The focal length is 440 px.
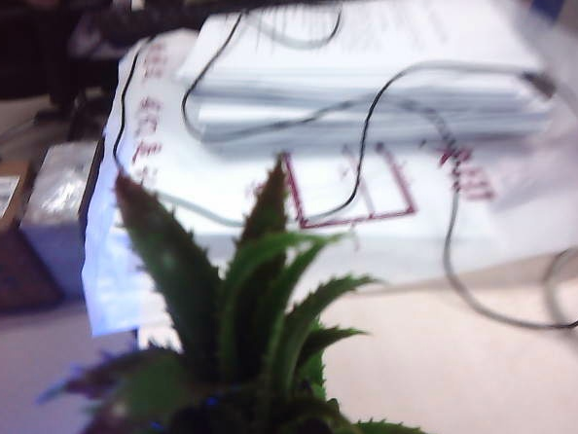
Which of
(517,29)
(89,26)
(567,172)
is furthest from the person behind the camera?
(89,26)

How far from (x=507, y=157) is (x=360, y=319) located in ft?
0.664

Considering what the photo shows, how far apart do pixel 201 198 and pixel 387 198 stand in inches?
5.99

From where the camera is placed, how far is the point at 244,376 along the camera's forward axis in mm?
88

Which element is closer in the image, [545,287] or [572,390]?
[572,390]

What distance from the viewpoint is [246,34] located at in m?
0.453

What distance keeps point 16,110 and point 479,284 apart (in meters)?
1.794

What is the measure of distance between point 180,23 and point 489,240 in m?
0.477

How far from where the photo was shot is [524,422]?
0.865ft

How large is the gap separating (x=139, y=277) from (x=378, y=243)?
0.593 ft

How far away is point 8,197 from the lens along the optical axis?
1.044 meters

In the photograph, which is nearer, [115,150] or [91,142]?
[115,150]

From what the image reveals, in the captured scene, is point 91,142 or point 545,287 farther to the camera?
point 91,142

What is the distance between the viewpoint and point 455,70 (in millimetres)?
392

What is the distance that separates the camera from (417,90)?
0.374 metres

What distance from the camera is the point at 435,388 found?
278mm

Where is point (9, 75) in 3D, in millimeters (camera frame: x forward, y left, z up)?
(1182, 740, 375)

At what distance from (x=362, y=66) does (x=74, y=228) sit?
84.9 cm

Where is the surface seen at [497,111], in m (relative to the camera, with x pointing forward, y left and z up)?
(0.375, -0.177, 0.089)

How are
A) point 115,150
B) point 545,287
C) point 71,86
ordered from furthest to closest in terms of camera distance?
point 71,86
point 115,150
point 545,287

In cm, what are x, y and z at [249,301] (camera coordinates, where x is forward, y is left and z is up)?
(8.4, 0.7, -1.6)

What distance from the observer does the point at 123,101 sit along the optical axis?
1.513 feet

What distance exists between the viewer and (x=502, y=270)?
342mm
